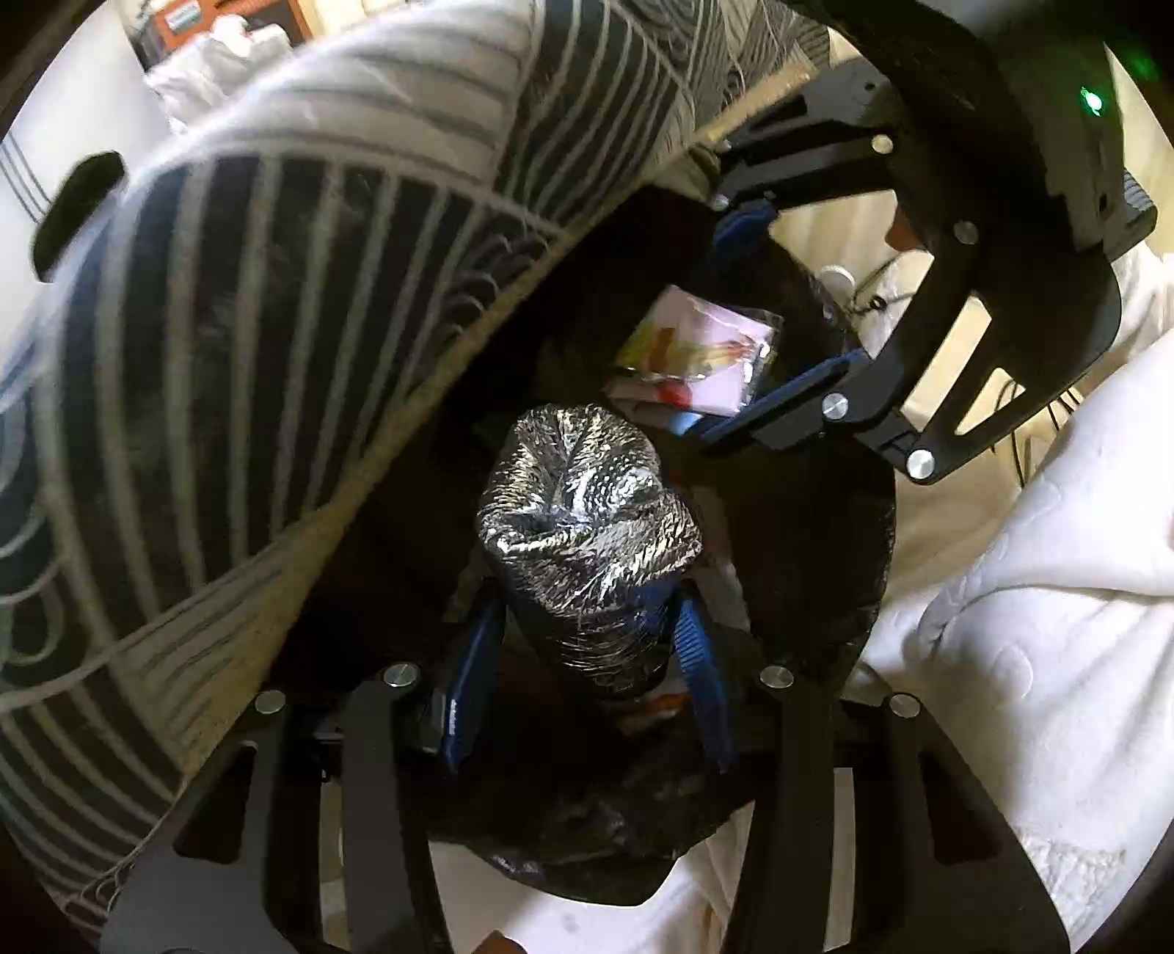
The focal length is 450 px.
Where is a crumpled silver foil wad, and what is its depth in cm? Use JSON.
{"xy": [588, 536], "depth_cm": 8.9}
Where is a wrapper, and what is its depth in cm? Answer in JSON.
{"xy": [705, 353], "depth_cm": 14.5}
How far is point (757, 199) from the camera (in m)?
0.122
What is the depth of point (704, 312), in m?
0.147
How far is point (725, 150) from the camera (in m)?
0.126
